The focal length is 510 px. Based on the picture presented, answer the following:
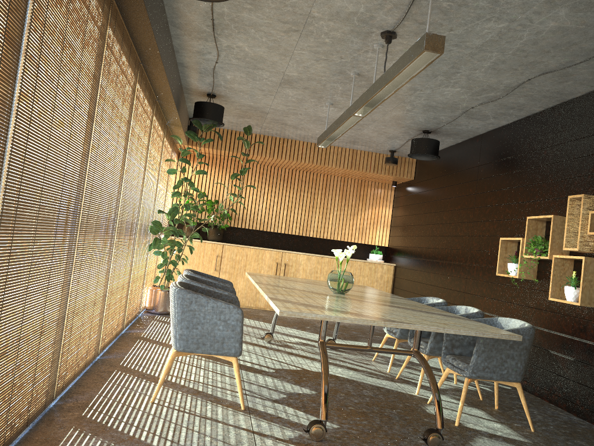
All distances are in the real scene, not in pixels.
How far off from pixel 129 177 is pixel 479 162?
17.3ft

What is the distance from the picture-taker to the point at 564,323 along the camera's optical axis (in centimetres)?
566

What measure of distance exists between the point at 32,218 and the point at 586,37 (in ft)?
15.1

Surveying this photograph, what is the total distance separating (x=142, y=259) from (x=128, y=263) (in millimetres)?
1272

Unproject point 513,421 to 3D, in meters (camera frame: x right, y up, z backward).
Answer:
(2.04, -1.86, -4.84)

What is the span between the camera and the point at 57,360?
373cm

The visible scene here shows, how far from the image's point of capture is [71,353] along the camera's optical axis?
4.11 meters

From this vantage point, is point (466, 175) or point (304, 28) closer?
point (304, 28)

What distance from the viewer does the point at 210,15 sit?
197 inches

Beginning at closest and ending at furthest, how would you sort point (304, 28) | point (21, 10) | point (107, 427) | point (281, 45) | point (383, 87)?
point (21, 10) → point (107, 427) → point (383, 87) → point (304, 28) → point (281, 45)

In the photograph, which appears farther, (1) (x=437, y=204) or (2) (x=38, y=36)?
(1) (x=437, y=204)

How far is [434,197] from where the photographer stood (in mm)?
9528

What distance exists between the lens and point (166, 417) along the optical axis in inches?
150

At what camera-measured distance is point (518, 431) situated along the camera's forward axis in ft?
14.9

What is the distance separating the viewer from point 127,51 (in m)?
4.68

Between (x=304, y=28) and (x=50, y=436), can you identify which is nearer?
(x=50, y=436)

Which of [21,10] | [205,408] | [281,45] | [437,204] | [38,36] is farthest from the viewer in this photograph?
[437,204]

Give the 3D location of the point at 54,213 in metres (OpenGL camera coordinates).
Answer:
(-1.52, 0.06, -3.22)

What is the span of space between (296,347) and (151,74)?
13.0 feet

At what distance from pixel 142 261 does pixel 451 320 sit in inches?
193

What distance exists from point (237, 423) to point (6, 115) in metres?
2.67

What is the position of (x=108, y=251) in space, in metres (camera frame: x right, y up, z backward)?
(-1.84, -0.28, -5.01)

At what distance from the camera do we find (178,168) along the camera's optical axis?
11.0 metres
